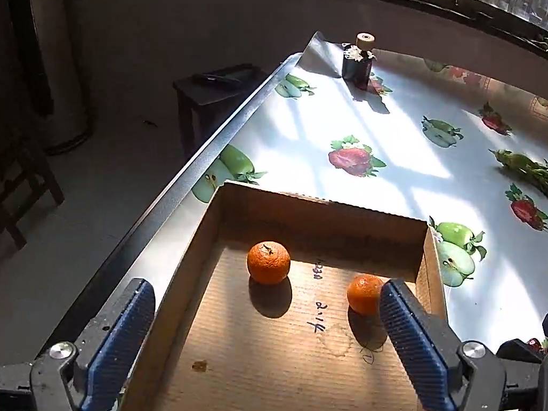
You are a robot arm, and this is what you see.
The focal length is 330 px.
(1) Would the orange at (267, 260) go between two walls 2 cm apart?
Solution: no
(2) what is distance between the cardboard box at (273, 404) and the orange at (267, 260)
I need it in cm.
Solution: 11.1 cm
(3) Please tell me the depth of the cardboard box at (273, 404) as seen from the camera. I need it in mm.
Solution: 193 mm
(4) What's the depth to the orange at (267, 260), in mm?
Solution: 252 mm
